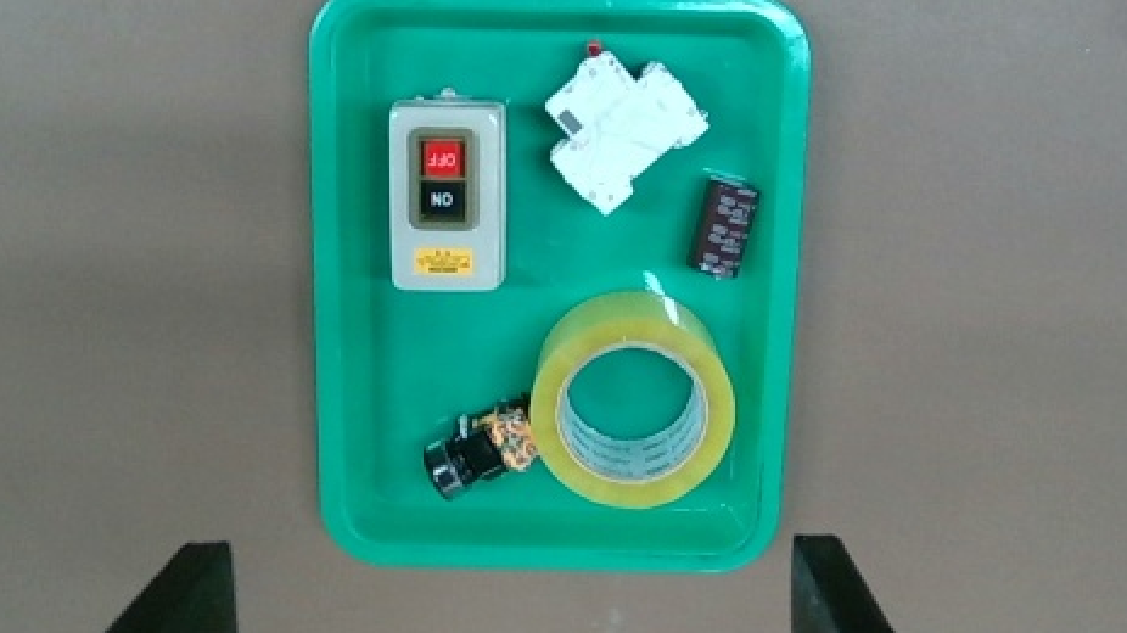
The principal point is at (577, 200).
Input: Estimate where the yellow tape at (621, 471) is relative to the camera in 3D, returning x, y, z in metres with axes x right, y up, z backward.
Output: 0.025, -0.151, -0.528
